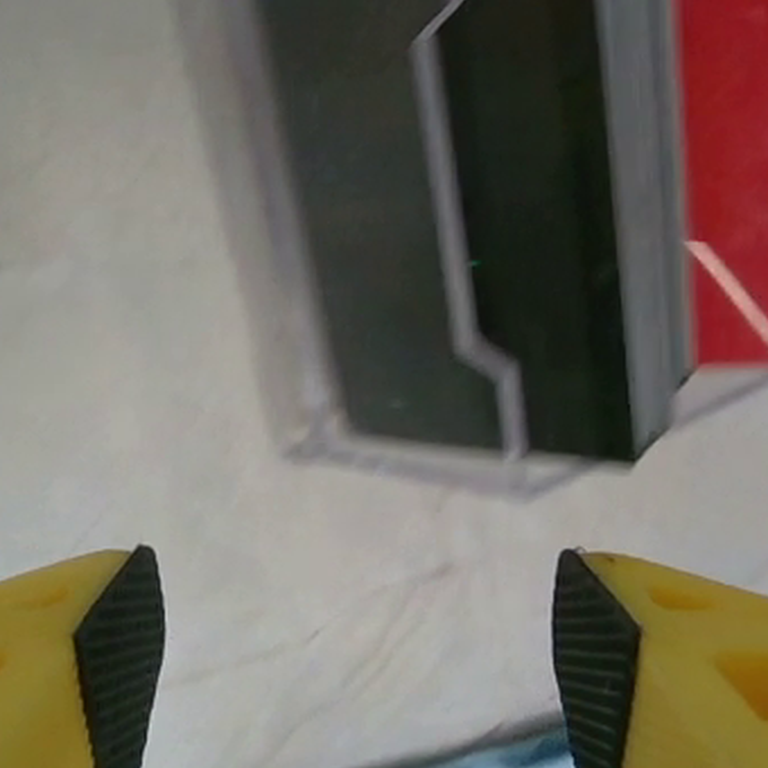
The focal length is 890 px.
Input: After exchanging the two side halves of this picture, would the right half contain the black card @ 545,147?
Output: no
Input: Is it false that the red card @ 753,102 sits left of the photo's centre?
Output: yes
Input: In a horizontally flipped copy of this photo, which side of the red card @ 753,102 would the black card @ 545,147 be on: right or left?
Output: right
